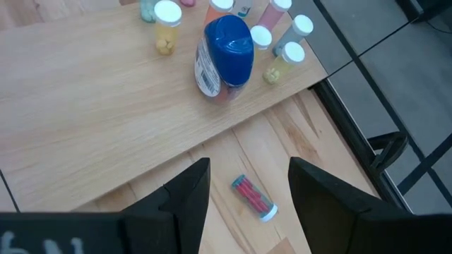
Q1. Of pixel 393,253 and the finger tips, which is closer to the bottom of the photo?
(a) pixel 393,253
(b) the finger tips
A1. a

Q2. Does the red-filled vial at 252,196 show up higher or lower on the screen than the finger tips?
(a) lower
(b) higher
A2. a

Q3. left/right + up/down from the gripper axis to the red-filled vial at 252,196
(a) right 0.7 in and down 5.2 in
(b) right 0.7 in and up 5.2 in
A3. a

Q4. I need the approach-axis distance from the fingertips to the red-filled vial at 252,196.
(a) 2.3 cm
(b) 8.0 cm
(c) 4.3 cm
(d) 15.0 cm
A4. d

